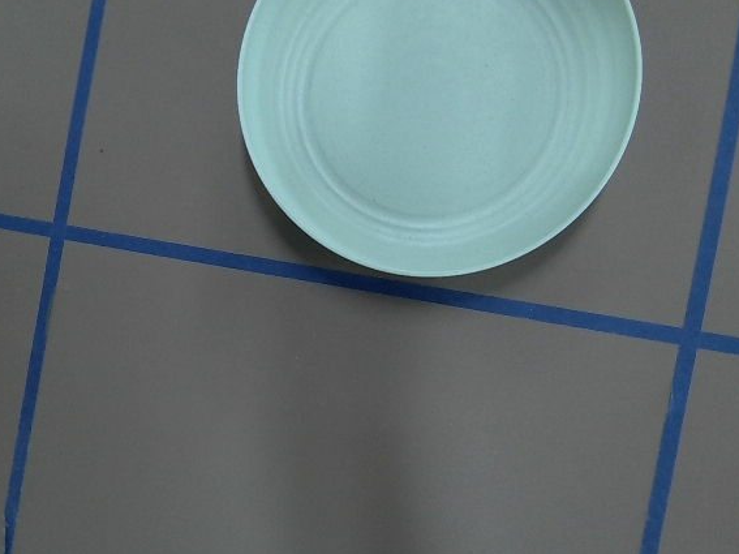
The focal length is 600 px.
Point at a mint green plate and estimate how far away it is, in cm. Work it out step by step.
Position in the image: (442, 128)
Opposite edges: (243, 136), (630, 136)
Size in the image = 630 - 243 = 387 px
True size: about 22.0 cm
Depth = focal length * true size / size in the image = 600 * 22.0 / 387 = 34.1 cm
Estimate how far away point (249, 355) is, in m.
0.39
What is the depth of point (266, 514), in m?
0.39
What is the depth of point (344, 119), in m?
0.38
